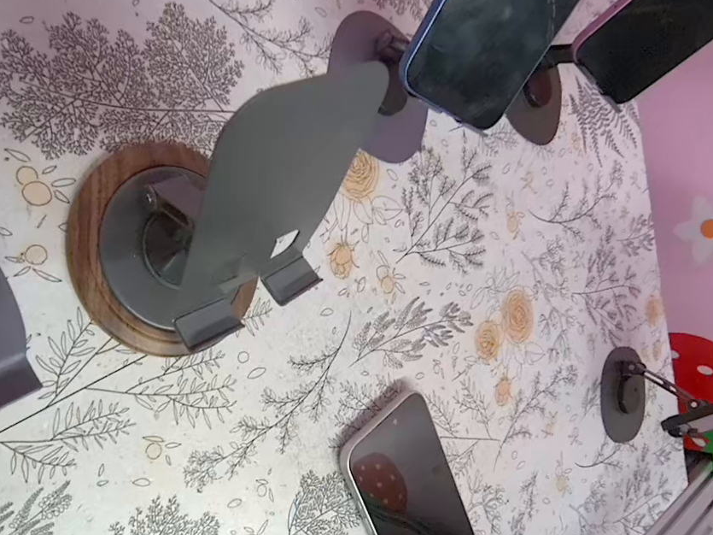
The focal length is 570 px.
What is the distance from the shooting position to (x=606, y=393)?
1.716 ft

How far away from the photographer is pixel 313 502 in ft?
1.029

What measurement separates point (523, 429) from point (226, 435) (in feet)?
0.833

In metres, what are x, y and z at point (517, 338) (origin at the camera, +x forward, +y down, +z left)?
(0.445, 0.054, -0.120)

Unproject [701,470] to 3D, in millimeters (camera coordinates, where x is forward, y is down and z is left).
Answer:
(650, 215, -381)

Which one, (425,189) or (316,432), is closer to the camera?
(316,432)

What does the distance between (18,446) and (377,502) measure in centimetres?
19.6

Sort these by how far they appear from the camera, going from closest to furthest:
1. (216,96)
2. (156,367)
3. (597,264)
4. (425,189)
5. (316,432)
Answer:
(156,367), (216,96), (316,432), (425,189), (597,264)

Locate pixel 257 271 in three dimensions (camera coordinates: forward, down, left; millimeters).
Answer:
(229, 3, 41)

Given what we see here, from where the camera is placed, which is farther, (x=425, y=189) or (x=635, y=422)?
(x=635, y=422)

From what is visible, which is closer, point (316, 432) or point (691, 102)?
point (316, 432)

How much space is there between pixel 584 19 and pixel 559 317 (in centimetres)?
25.1

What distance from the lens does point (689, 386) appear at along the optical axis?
0.669 m

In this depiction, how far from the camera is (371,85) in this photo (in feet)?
0.608

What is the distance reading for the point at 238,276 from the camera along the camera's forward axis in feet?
0.720

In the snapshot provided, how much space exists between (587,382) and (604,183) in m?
0.170

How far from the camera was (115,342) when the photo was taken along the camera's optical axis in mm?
252

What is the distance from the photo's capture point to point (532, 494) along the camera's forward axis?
0.445 metres

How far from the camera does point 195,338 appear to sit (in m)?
0.211

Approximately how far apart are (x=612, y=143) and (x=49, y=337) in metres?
0.509

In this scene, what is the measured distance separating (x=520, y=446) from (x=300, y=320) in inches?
8.75

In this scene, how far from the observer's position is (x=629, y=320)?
0.563 meters

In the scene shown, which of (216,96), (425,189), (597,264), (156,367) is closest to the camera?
(156,367)
